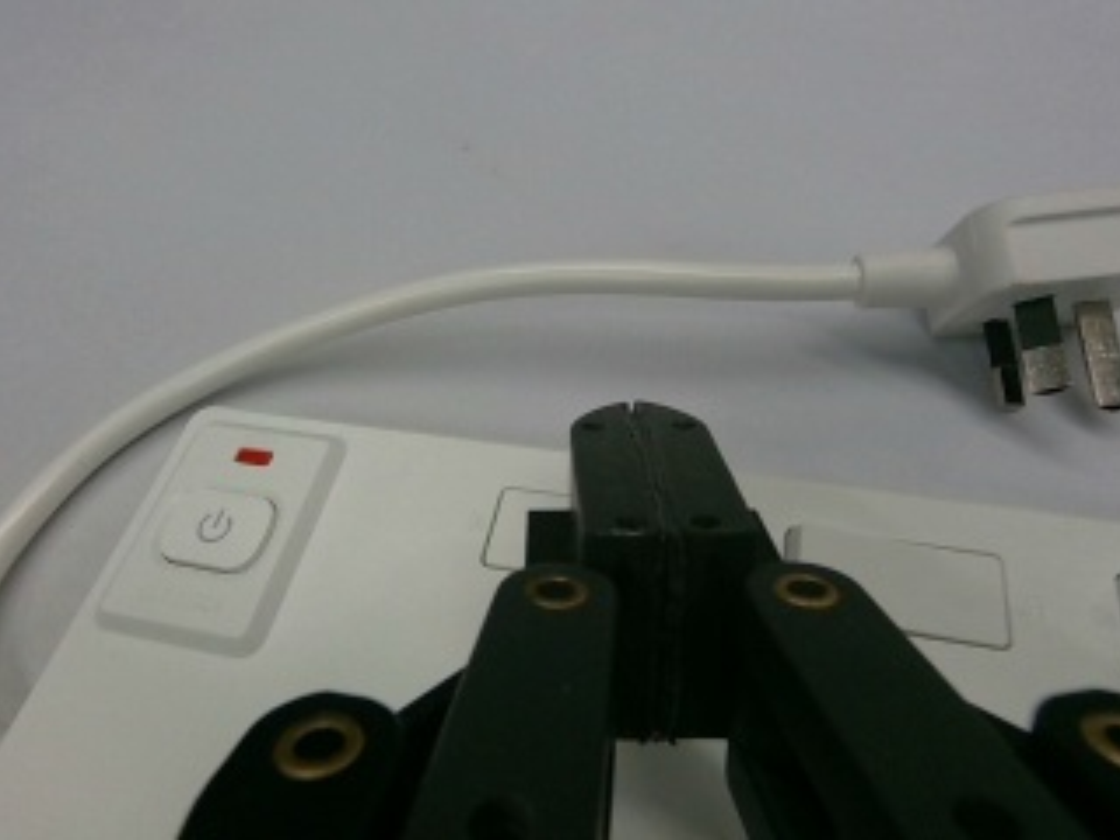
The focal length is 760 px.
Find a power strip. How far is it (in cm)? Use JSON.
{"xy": [323, 544], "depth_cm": 12.0}
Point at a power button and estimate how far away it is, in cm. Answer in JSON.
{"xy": [218, 523], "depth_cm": 12.1}
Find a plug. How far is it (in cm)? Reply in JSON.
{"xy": [1055, 257], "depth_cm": 13.0}
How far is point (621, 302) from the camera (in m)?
0.178
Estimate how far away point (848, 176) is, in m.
0.196
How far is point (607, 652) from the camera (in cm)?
6.3
